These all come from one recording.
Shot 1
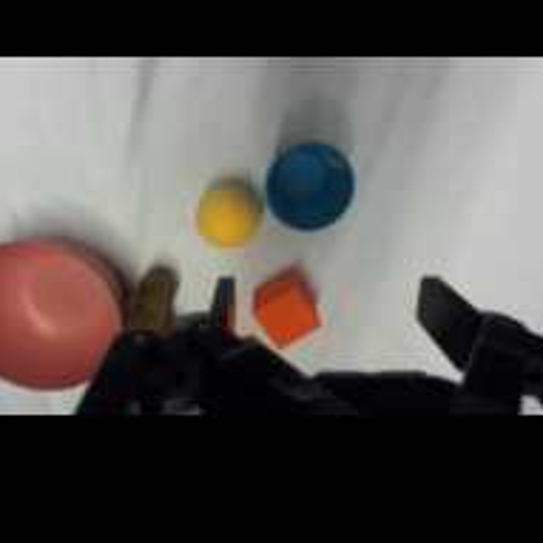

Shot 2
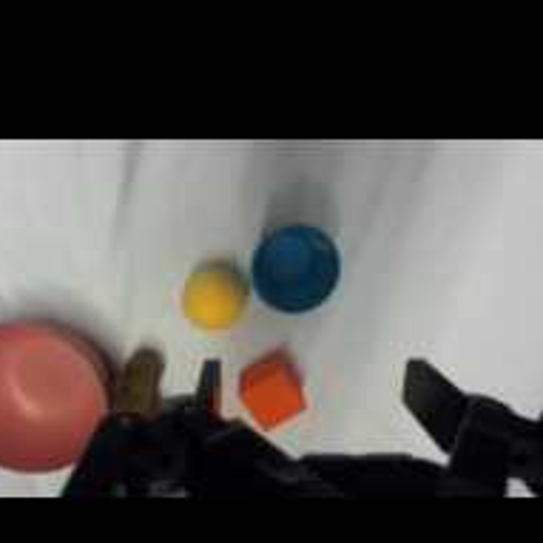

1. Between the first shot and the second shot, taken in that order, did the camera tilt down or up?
up
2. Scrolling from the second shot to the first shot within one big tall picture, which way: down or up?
down
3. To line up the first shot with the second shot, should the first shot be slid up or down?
down
